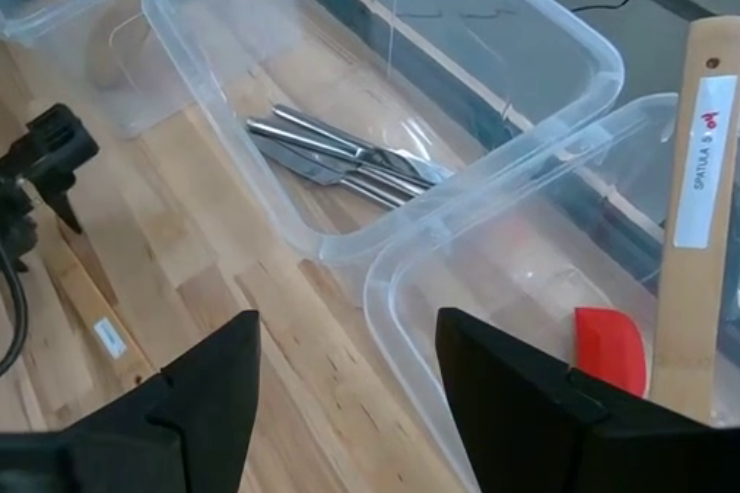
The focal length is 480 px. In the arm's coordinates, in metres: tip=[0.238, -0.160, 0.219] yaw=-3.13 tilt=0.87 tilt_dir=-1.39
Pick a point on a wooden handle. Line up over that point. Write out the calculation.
Wooden handle: pixel (699, 232)
Spot straight below the gripper: (392, 438)
Gap right in the picture ≈ 0.143 m
Gap up in the picture ≈ 0.067 m
Picture right, in the arm's axes = (cos(yaw), sin(yaw)) = (cos(-3.13), sin(-3.13)) = (-1.000, -0.012)
Picture up, in the arm's axes = (-sin(yaw), cos(yaw)) = (0.012, -1.000)
Move = gap right × picture right + gap up × picture up = 0.143 × (-1.000, -0.012) + 0.067 × (0.012, -1.000) = (-0.142, -0.069) m
Target = tip + move = (0.238, -0.160) + (-0.142, -0.069) = (0.096, -0.229) m
Distance to move = √((-0.142)² + (-0.069)²) = 0.158 m
Already lined up (within 0.02 m)? 0.158 ≥ 0.02, so no
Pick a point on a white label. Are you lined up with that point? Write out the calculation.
White label: pixel (710, 161)
Spot straight below the gripper: (392, 438)
Gap right in the picture ≈ 0.146 m
Gap up in the picture ≈ 0.091 m
Picture right, in the arm's axes = (cos(yaw), sin(yaw)) = (cos(-3.13), sin(-3.13)) = (-1.000, -0.012)
Picture up, in the arm's axes = (-sin(yaw), cos(yaw)) = (0.012, -1.000)
Move = gap right × picture right + gap up × picture up = 0.146 × (-1.000, -0.012) + 0.091 × (0.012, -1.000) = (-0.145, -0.093) m
Target = tip + move = (0.238, -0.160) + (-0.145, -0.093) = (0.093, -0.253) m
Distance to move = √((-0.145)² + (-0.093)²) = 0.172 m
Lined up (within 0.02 m)? 0.172 ≥ 0.02, so no
